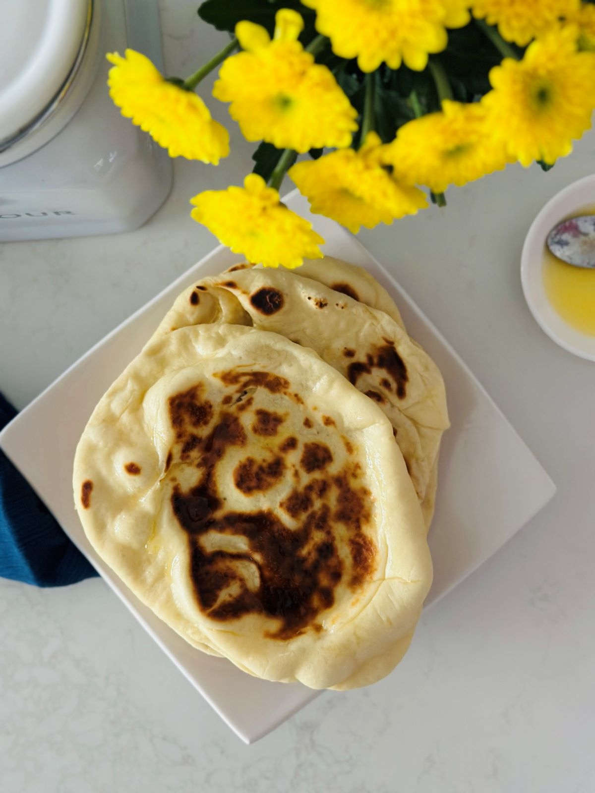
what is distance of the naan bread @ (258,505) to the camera 56.7 centimetres or so.
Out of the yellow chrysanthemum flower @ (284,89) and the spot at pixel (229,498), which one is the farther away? That's the spot at pixel (229,498).
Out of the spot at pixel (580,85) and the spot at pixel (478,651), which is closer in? the spot at pixel (580,85)
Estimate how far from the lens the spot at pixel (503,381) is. The spot at pixel (503,381) sits about 69.5 centimetres away.
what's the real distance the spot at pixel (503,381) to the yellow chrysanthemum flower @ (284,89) 34.7 centimetres
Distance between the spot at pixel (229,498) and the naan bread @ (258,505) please Best guess: 1.5 centimetres.
